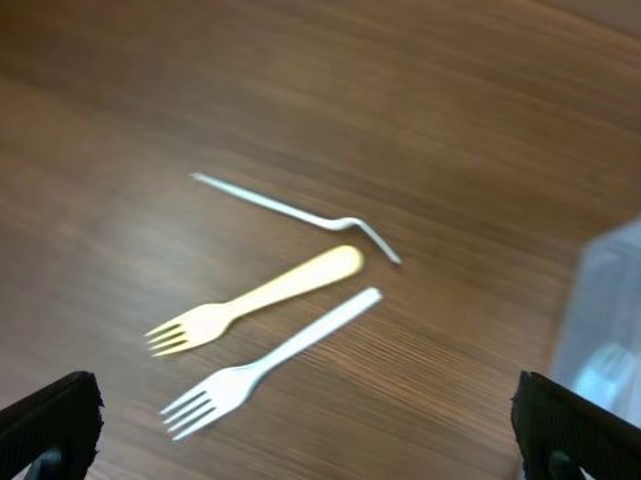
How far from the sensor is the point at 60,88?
35.5 cm

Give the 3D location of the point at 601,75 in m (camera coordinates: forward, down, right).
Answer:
(0.385, -0.145, 0.247)

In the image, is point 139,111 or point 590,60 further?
point 590,60

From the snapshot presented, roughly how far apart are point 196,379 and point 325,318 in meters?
0.099

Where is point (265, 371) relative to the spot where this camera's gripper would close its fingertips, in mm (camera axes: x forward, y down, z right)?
(206, 58, -35)

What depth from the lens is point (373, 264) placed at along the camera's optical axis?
0.328 metres

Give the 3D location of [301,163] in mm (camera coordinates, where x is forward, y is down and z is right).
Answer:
(347, -61, -16)

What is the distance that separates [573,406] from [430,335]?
9.67 inches

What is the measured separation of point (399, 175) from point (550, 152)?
129 millimetres

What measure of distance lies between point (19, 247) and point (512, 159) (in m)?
0.392

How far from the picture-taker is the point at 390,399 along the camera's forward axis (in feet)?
0.991

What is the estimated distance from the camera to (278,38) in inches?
14.93

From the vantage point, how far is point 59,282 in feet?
1.023

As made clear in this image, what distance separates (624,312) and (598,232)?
0.063 m

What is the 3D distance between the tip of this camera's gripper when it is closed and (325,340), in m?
0.219

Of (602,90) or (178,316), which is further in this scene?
(602,90)

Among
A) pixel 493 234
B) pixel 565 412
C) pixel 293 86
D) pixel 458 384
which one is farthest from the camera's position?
pixel 293 86

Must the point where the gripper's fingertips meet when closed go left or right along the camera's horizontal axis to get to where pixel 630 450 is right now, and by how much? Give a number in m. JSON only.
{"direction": "right", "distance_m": 0.048}

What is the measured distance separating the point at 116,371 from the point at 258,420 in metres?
0.105

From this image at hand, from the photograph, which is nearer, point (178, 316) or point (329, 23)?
point (178, 316)

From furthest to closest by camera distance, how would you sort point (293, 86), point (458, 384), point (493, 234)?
point (293, 86), point (493, 234), point (458, 384)

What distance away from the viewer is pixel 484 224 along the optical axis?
13.44 inches

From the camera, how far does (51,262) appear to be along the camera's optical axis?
31.5 centimetres

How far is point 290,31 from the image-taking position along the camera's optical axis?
1.252ft

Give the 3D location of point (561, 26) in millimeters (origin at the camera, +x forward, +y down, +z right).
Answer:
(397, -195, 219)

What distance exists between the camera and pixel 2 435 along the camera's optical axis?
0.214 ft

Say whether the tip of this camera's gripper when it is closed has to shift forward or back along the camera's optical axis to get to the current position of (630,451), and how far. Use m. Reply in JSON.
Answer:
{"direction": "back", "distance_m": 0.032}
